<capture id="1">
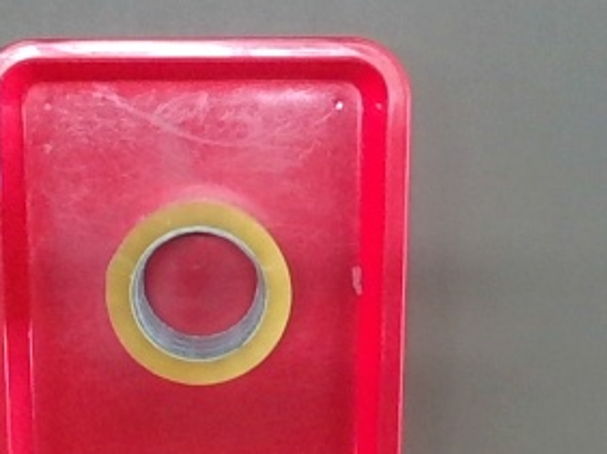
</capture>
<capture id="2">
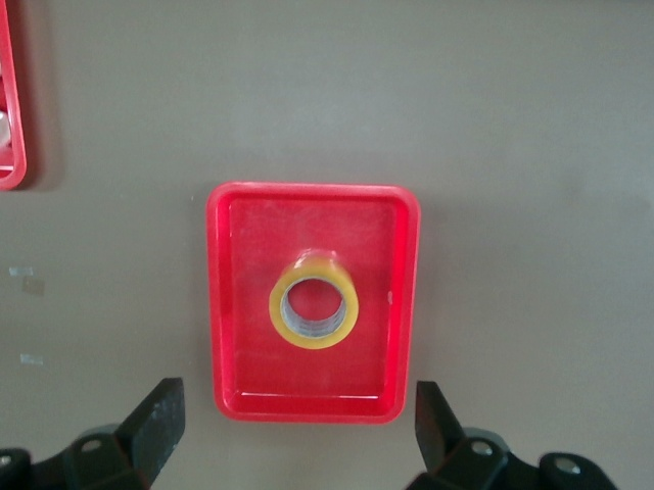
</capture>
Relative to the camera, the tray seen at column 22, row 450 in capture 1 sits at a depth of 21.0 inches.
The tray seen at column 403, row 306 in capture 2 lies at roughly 20.7 inches from the camera.
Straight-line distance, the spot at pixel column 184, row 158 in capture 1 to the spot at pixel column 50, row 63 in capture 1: 4.0 inches.
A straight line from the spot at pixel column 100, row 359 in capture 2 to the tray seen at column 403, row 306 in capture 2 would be 17.2 inches long.
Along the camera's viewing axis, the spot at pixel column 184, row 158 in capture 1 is 21.1 inches out.
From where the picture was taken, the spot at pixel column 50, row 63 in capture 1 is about 19.6 inches away.
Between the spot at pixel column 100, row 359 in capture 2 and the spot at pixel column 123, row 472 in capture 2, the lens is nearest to the spot at pixel column 123, row 472 in capture 2.
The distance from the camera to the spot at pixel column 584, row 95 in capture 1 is 22.0 inches.
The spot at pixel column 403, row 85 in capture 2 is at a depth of 19.1 inches.
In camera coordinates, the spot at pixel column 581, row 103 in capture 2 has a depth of 19.3 inches.
